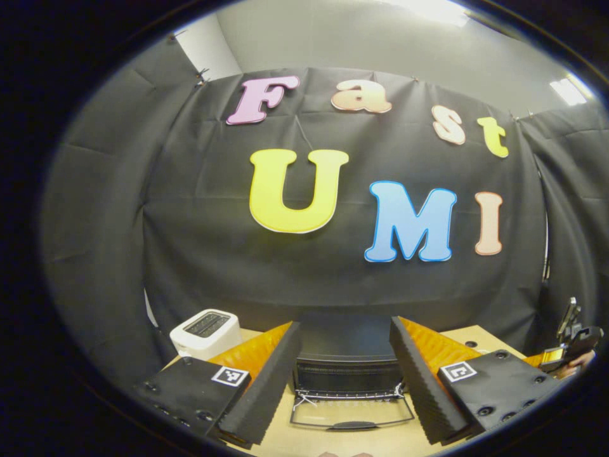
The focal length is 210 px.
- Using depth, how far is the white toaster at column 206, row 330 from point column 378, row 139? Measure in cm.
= 91.5
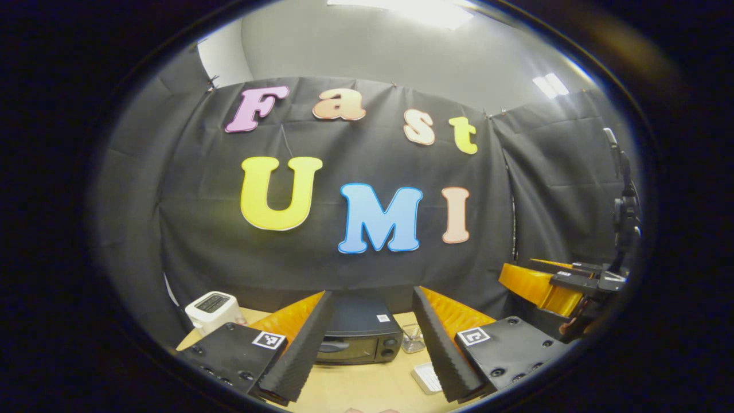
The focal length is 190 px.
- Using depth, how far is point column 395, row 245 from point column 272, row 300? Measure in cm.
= 65.2
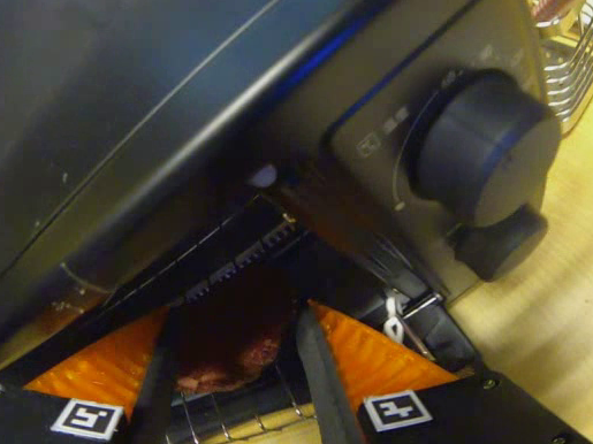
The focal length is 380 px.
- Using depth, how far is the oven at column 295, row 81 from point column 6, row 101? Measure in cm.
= 39.7
